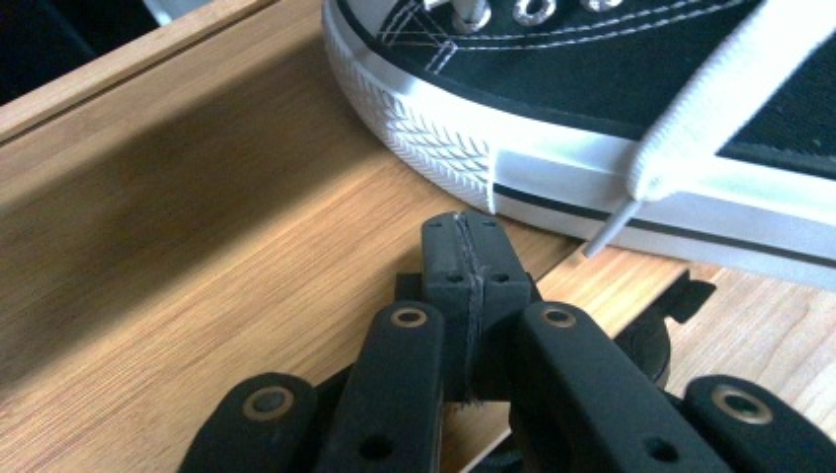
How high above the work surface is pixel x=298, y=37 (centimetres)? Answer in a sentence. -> Pixel x=298, y=37 is 0.0 cm above the work surface.
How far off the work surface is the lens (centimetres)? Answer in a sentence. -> The camera is 10.1 cm above the work surface.
